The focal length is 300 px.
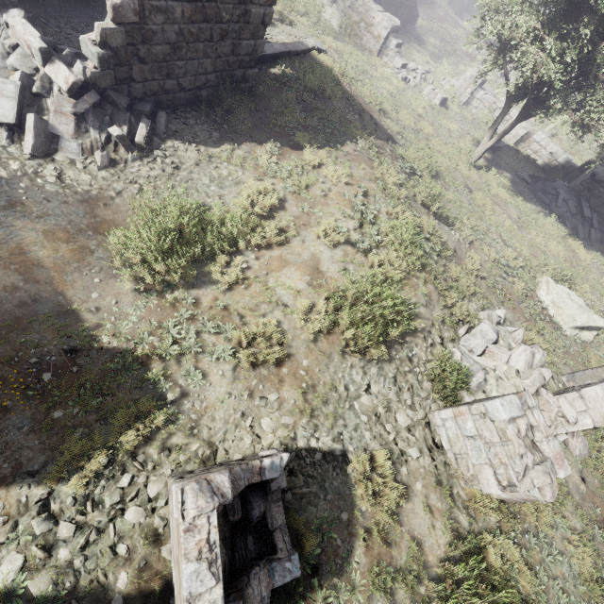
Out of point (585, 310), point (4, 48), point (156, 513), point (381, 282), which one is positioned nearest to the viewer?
point (156, 513)

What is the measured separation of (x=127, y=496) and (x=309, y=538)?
2389mm

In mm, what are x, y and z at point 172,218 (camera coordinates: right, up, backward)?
(-2642, 1700, -6148)

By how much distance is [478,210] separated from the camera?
12.9 meters

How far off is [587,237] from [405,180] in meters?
12.7

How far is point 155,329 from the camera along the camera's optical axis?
5234 millimetres

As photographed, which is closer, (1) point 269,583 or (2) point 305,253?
(1) point 269,583

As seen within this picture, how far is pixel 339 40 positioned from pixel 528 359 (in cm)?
2157

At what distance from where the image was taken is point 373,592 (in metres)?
3.97

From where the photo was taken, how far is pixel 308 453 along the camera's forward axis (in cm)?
475

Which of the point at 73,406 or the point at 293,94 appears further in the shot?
the point at 293,94

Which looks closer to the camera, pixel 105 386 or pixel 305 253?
pixel 105 386

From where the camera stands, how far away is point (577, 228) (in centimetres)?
1581

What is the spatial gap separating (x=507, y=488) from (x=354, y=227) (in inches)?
233

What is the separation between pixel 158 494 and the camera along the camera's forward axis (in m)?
3.88

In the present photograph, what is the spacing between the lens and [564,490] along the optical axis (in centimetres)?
601

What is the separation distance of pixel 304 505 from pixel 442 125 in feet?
65.9

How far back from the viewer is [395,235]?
7.41 meters

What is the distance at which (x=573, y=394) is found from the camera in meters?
6.66

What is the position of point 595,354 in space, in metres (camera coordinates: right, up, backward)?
(9.70, -1.73, -9.97)

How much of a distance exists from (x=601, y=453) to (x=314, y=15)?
2363cm

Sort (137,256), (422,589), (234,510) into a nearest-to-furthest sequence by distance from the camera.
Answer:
(234,510)
(422,589)
(137,256)

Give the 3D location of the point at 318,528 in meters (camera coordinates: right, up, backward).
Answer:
(0.23, -3.16, -4.22)
